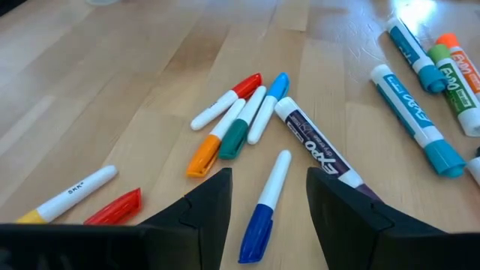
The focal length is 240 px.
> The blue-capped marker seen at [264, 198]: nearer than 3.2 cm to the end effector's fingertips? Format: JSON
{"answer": false}
